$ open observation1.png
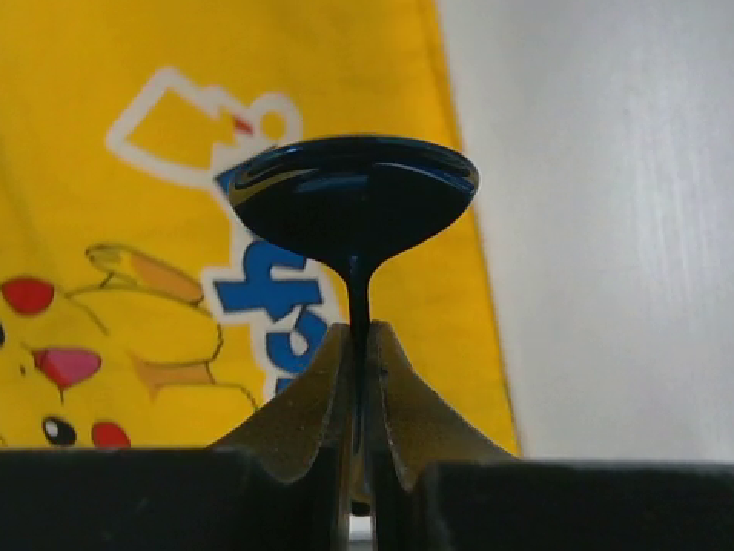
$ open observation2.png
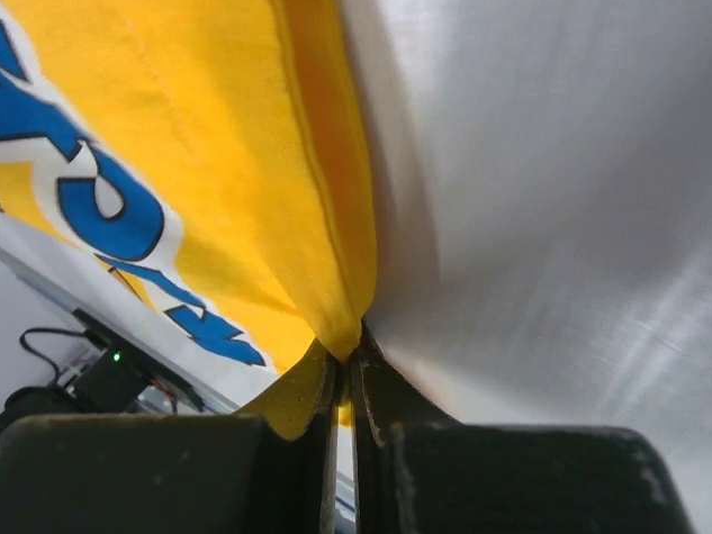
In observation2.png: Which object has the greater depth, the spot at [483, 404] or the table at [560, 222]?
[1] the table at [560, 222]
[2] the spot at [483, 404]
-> 2
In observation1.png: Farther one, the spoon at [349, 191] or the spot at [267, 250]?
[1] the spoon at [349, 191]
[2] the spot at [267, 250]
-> 2
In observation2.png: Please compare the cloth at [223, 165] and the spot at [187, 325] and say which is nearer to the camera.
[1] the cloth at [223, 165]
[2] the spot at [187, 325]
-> 1
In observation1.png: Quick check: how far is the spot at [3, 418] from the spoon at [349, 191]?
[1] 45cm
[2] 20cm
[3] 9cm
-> 1
